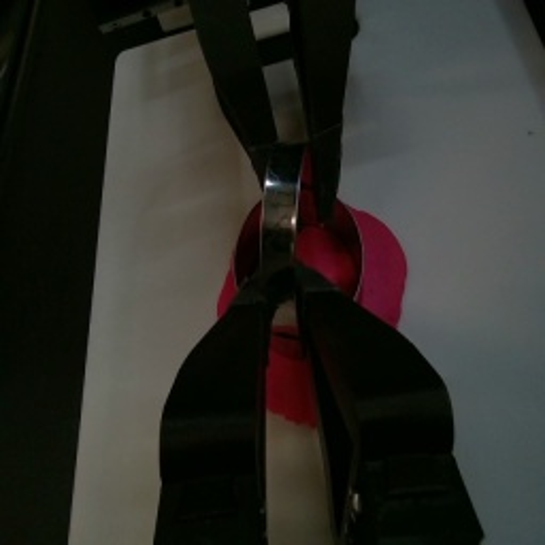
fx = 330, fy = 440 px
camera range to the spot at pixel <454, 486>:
2.7 in
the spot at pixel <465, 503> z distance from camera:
2.6 in
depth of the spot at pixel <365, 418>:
2.8 in
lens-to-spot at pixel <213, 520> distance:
2.6 in
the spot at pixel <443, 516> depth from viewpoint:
2.5 in
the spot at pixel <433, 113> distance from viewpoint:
7.8 in
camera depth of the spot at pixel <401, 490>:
2.6 in
